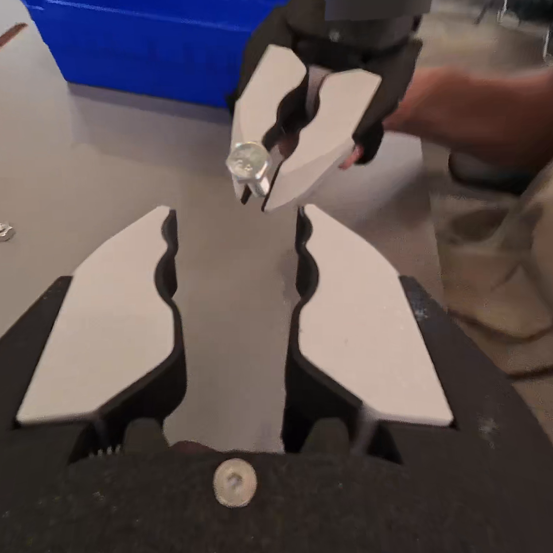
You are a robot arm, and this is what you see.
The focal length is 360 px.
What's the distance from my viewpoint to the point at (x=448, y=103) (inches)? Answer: 12.4 in.
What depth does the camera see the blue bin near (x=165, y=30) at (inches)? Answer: 12.9 in.
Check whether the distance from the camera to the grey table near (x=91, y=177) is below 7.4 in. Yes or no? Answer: No.
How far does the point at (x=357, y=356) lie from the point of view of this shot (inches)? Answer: 3.0 in.
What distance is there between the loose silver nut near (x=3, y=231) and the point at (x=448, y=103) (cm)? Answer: 40.9 cm.
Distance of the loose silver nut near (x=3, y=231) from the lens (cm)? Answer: 28.9 cm.
